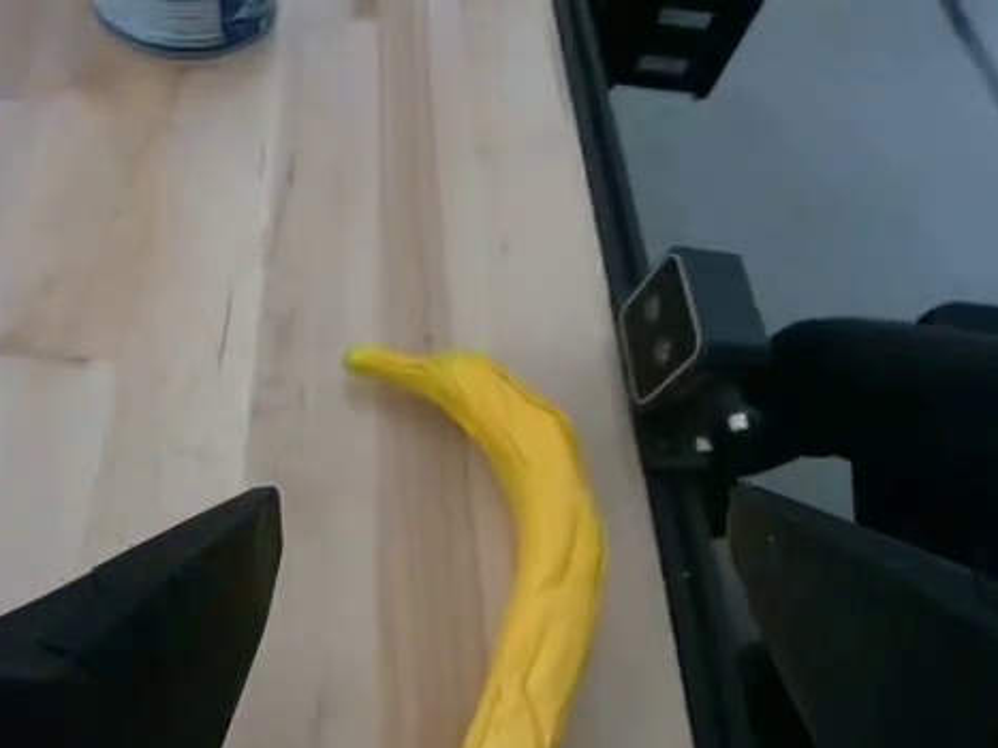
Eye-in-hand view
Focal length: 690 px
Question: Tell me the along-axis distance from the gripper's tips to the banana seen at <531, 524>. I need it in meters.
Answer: Still 0.080 m.

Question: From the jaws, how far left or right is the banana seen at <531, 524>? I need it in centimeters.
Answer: Maybe 1.4 cm to the right.

